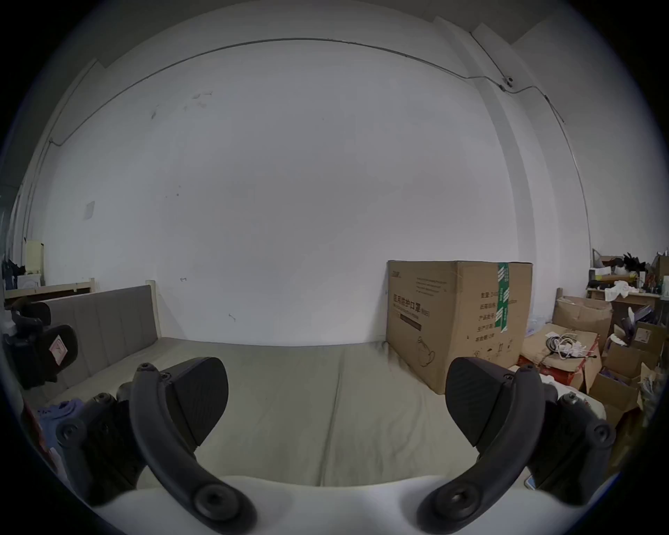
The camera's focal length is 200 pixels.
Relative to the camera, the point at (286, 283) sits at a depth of 1081 millimetres.
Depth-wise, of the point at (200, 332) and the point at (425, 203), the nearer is the point at (200, 332).
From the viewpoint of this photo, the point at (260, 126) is 1019 millimetres away.
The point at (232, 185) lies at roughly 1016 millimetres from the camera.
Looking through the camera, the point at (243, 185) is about 1027 millimetres away.
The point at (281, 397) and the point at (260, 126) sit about 1480 millimetres from each other.
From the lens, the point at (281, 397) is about 591 millimetres away.
